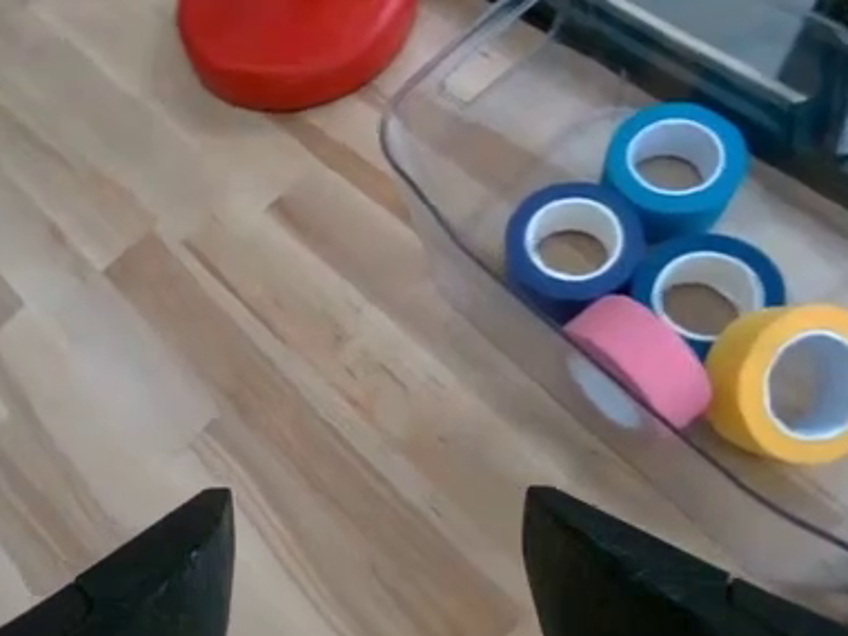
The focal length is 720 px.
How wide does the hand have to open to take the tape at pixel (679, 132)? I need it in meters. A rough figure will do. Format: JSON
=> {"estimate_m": 0.06}
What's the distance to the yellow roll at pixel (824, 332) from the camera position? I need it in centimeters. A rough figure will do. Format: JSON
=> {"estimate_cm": 27}
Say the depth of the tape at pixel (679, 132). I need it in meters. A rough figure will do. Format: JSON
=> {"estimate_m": 0.34}
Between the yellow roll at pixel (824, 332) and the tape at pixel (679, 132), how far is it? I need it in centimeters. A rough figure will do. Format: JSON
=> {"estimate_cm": 13}
